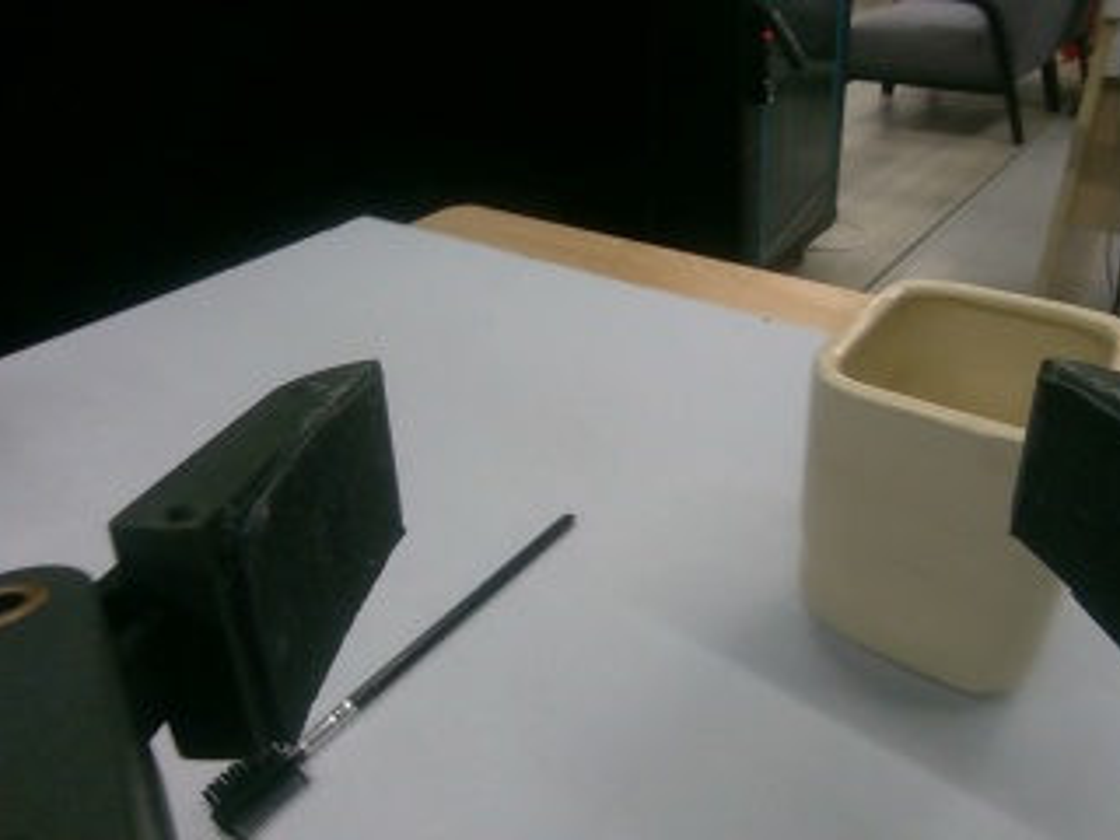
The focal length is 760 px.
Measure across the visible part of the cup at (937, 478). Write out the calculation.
Actual span ~ 12.6 cm
Edge pixels: (875, 648), (1005, 293)
Span in the image = sqrt((1005 - 875)**2 + (648 - 293)**2) = 378 px
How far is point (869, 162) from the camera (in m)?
2.868
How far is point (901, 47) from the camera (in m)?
3.004
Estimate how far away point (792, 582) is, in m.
0.295
